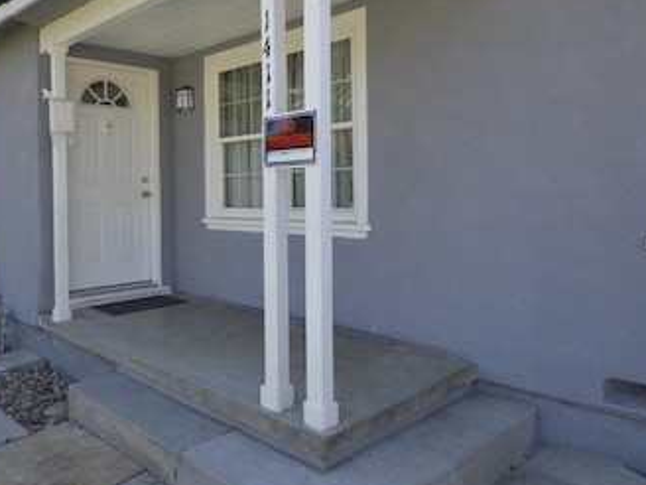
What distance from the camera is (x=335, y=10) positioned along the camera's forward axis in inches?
168

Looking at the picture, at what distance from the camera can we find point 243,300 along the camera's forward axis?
17.4 ft

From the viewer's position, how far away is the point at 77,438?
357 centimetres

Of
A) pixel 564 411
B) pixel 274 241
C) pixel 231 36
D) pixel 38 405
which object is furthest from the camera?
pixel 231 36

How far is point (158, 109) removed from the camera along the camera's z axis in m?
5.70

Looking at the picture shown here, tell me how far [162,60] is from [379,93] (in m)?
2.67

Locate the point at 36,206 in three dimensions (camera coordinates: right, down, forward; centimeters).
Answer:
(-253, -32, 498)

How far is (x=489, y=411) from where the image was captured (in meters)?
3.58

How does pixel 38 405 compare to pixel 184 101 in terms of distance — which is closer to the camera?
pixel 38 405

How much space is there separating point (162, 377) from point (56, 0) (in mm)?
2929

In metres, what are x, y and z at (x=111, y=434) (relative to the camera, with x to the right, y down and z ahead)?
(-1.25, 1.11, 3.49)

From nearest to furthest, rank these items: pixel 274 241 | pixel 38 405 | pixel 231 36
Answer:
pixel 274 241 → pixel 38 405 → pixel 231 36

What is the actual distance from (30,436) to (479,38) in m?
3.67

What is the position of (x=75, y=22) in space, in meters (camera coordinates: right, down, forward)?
(-1.98, -1.75, 4.41)

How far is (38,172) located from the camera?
492cm

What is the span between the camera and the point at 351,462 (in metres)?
2.91

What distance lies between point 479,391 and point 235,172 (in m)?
2.77

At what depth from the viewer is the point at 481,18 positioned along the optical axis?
143 inches

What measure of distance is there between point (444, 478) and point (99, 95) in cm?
443

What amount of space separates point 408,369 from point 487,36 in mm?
2054

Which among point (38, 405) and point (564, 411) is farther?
point (38, 405)

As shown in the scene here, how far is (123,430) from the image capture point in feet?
11.1

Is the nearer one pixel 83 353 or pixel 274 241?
pixel 274 241
